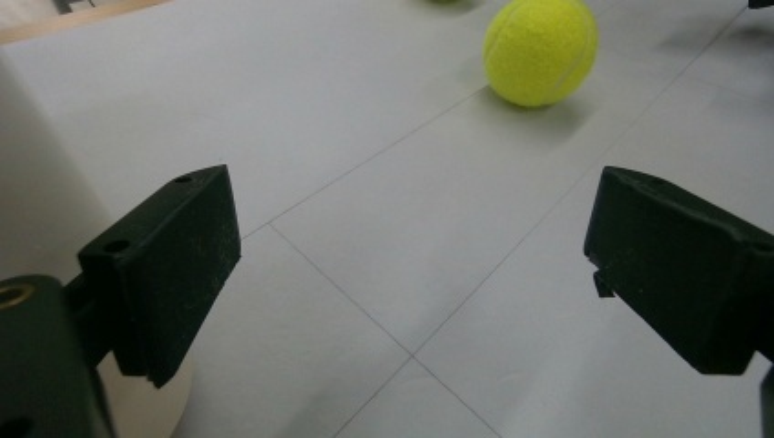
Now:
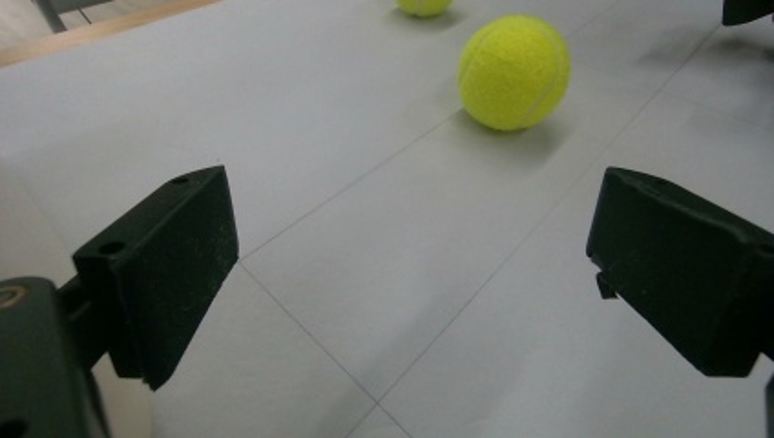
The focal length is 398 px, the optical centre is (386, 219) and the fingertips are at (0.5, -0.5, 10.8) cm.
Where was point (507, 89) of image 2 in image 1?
[535, 61]
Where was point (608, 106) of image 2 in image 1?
[631, 88]
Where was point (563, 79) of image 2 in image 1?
[590, 53]
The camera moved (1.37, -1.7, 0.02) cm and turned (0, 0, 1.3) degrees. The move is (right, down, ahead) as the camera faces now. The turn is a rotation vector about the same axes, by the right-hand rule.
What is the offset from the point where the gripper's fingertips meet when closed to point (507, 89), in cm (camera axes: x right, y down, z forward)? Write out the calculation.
Match in image 1: (535, 61)
Lens distortion: small
Without the rotation = (535, 61) rotated by (0, 0, -1.3) degrees = (531, 58)
Parallax in y = 58 - 89 = -31 px
Pixels from centre = 58 - 219 = -161 px
Depth = (focal length * move down - pixels from centre * move ahead) / parallax = (398 * (-1.7) - (-161) * 0.02) / (-31) = (-676.6 - (-3.22)) / (-31) = -673.38 / (-31) = 21.7 cm
Right of the camera = (x - centre x) * depth / focal length = (507 - 386) * 21.7 / 398 = 6.6 cm
Down from the camera = (y - centre y) * depth / focal length = (89 - 219) * 21.7 / 398 = -7.1 cm
Offset = (right, down, depth) - fingertips = (6.6, -7.1, 21.7) - (0.5, -0.5, 10.8) = (6.1, -6.6, 10.9) cm
If I closed now, would that point be between the fingertips? no
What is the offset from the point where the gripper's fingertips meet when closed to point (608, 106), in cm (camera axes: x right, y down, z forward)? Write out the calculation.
Match in image 1: (631, 88)
Lens distortion: small
Without the rotation = (631, 88) rotated by (0, 0, -1.3) degrees = (628, 82)
Parallax in y = 82 - 106 = -24 px
Pixels from centre = 82 - 219 = -137 px
Depth = (focal length * move down - pixels from centre * move ahead) / parallax = (398 * (-1.7) - (-137) * 0.02) / (-24) = (-676.6 - (-2.74)) / (-24) = -673.86 / (-24) = 28.1 cm
Right of the camera: about 15.9 cm
Down from the camera: about -8.0 cm
Offset = (right, down, depth) - fingertips = (15.9, -8.0, 28.1) - (0.5, -0.5, 10.8) = (15.4, -7.5, 17.3) cm
If I closed now, would that point be between the fingertips? no
